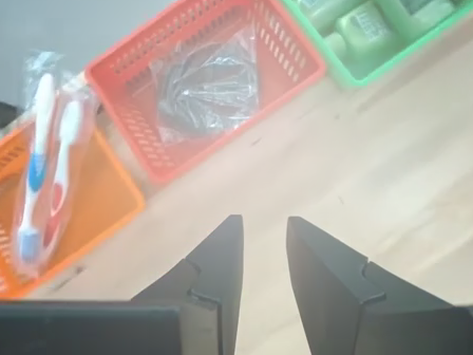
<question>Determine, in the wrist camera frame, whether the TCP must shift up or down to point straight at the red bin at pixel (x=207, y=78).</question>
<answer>up</answer>
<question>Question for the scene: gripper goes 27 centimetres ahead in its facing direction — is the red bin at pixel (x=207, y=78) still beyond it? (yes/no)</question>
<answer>No</answer>
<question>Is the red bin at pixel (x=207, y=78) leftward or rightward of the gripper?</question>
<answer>left</answer>
